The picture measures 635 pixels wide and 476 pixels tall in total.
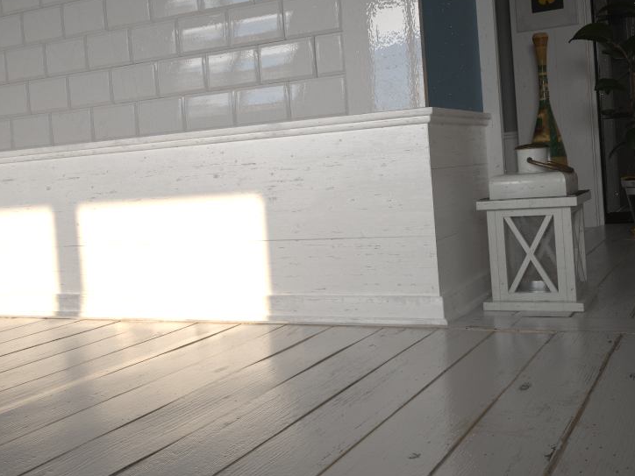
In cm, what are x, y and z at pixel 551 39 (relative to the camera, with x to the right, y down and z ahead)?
(137, -117, 442)

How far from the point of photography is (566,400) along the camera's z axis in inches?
55.1

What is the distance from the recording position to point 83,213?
272 cm

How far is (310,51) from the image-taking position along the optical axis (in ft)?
7.25

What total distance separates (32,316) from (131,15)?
3.69 ft

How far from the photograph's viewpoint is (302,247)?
2325 millimetres

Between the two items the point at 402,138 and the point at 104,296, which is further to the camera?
the point at 104,296

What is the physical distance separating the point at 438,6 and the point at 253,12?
55cm

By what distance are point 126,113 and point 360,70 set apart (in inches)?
33.4

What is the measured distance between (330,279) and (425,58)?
27.4 inches

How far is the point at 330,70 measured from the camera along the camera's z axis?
2.19 metres

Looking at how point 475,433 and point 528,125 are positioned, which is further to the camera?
point 528,125

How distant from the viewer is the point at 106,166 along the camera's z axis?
2654mm

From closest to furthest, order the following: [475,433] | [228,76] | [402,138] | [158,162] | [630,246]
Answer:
1. [475,433]
2. [402,138]
3. [228,76]
4. [158,162]
5. [630,246]

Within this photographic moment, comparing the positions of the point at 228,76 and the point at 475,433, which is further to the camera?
the point at 228,76

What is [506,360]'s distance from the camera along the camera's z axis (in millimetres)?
1708

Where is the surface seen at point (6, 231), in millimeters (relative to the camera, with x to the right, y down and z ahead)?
(-1136, -25, 2913)

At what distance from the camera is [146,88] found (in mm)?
2503

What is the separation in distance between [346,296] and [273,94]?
0.63 meters

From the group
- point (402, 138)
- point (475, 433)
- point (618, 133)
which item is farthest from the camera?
point (618, 133)

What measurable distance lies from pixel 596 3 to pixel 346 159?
293 centimetres

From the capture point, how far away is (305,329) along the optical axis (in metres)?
2.23

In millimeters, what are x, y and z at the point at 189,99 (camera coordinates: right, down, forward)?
(-402, -434, 2431)
